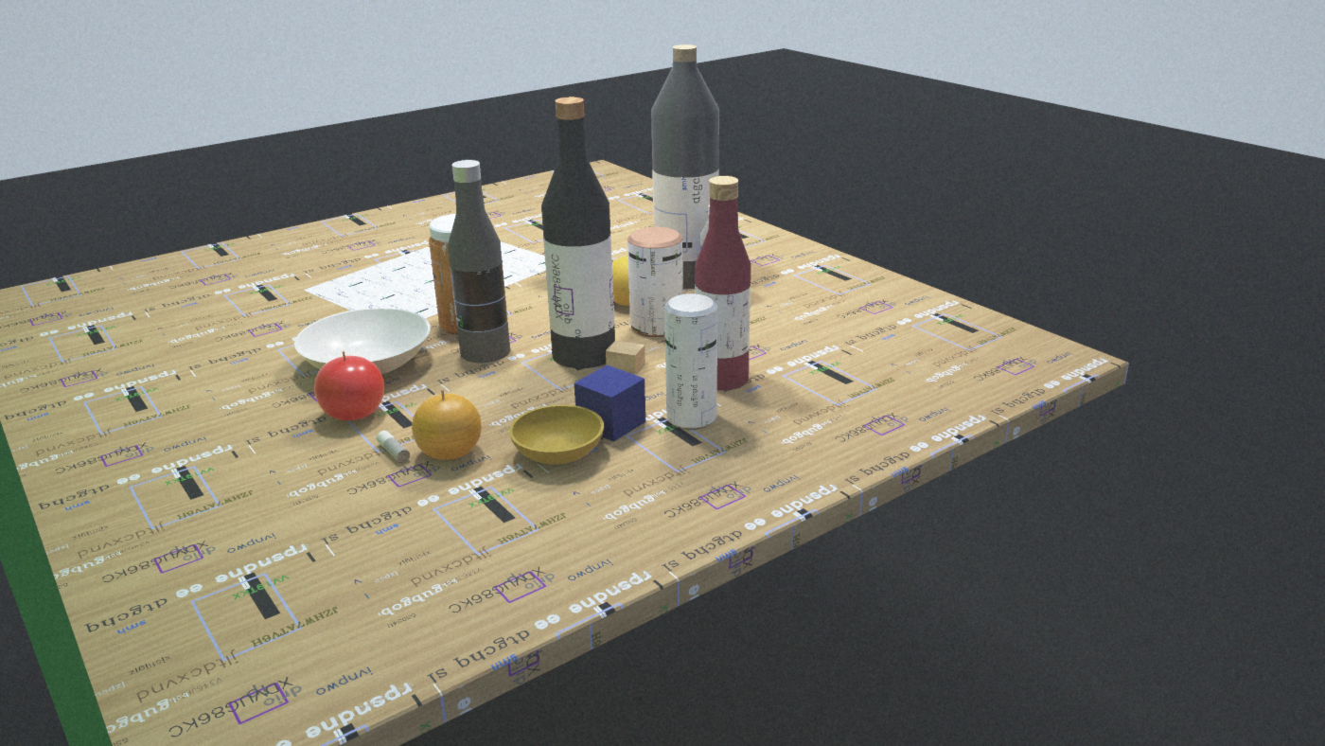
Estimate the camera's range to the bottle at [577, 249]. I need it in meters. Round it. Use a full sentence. As far as I can tell, the bottle at [577, 249] is 1.2 m from the camera.
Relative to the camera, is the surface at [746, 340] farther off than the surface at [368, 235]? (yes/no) no
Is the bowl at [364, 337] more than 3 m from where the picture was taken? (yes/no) no
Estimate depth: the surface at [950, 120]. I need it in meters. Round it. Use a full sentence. The surface at [950, 120] is at a depth of 5.4 m.
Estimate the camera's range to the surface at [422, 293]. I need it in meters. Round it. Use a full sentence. From the lens, the surface at [422, 293] is about 1.5 m away.
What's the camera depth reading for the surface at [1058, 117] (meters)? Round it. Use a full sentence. The scene depth at the surface at [1058, 117] is 5.5 m.
